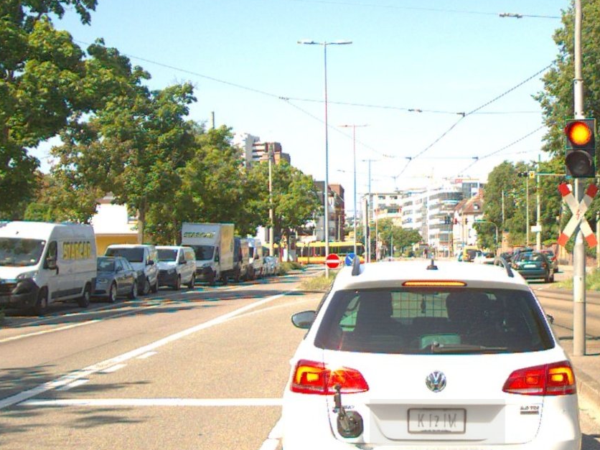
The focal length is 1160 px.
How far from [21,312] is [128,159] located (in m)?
17.0

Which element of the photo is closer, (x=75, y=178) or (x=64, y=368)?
(x=64, y=368)

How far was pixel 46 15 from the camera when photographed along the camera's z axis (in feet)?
124

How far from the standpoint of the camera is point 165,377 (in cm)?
1444

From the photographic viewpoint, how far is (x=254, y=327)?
2362 cm

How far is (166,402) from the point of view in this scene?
12075 millimetres

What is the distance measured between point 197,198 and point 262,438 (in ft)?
188

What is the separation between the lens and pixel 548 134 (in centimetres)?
6127

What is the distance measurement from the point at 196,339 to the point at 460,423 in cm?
1490

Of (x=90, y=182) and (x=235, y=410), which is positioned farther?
(x=90, y=182)

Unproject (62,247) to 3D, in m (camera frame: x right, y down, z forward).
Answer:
(-6.77, 0.62, 34.10)

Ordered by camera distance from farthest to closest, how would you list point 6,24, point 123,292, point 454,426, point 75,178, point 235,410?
point 75,178 > point 123,292 > point 6,24 > point 235,410 > point 454,426

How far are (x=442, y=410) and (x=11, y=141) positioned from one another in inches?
1247

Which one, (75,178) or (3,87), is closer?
(3,87)

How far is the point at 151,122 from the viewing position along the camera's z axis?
58.6m

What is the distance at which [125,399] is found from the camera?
12.4m

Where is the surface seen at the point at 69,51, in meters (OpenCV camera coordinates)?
(-6.67, -4.82, 34.83)

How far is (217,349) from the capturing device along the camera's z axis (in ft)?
61.5

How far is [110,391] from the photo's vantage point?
13.2m

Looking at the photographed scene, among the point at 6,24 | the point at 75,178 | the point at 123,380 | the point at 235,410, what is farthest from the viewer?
the point at 75,178

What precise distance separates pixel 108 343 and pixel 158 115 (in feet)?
127

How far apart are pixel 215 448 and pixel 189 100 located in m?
50.2

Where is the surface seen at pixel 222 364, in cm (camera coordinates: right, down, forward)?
(-106, 183, 1615)
